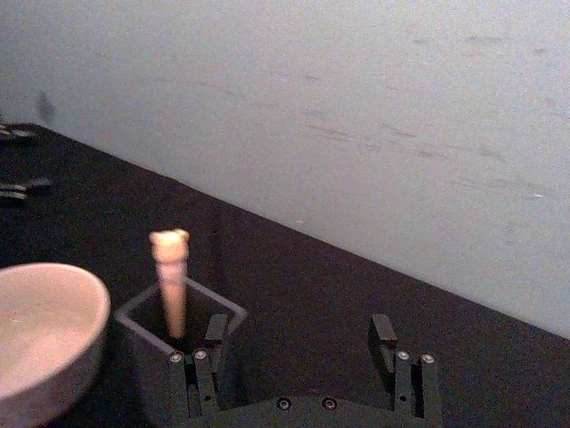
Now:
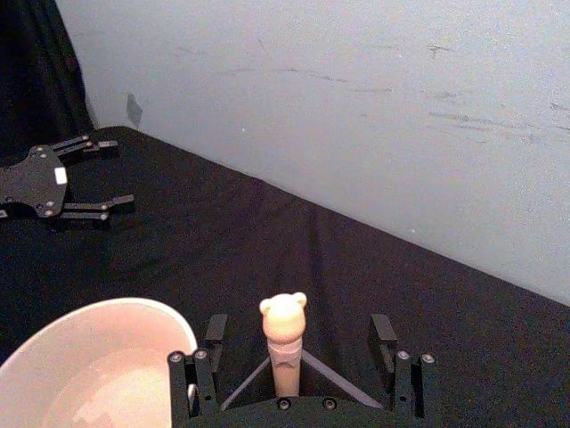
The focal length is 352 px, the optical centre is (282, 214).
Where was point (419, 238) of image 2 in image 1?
[304, 228]
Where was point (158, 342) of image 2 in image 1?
[69, 303]
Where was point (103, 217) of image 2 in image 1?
[21, 196]
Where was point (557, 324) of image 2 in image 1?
[395, 286]
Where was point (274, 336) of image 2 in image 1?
[162, 258]
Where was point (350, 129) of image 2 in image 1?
[248, 136]
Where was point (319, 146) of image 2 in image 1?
[223, 150]
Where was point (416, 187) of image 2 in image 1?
[300, 185]
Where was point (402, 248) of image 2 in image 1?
[289, 235]
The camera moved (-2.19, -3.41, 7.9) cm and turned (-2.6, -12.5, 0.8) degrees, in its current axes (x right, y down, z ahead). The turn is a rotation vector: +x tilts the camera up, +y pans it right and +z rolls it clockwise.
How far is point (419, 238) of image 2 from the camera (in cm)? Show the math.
In image 1: (304, 228)
Lens distortion: small
With the camera's turn undone = (304, 228) rotated by (2.6, 12.5, -0.8) degrees = (383, 211)
Shift in x = 383 - 419 = -36 px
Pixels from centre = 383 - 282 = 101 px
Depth = (focal length × move right - pixels from centre × move ahead) / shift = (352 × (-2.19) - 101 × 7.9) / (-36) = (-770.88 - 797.9) / (-36) = -1568.78 / (-36) = 43.6 cm
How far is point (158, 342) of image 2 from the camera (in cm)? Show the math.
In image 1: (69, 303)
Lens distortion: small
With the camera's turn undone = (69, 303) rotated by (2.6, 12.5, -0.8) degrees = (165, 281)
Shift in y = 281 - 342 = -61 px
Pixels from centre = 281 - 214 = 67 px
Depth = (focal length × move down - pixels from centre × move ahead) / shift = (352 × (-3.41) - 67 × 7.9) / (-61) = (-1200.32 - 529.3) / (-61) = -1729.62 / (-61) = 28.4 cm
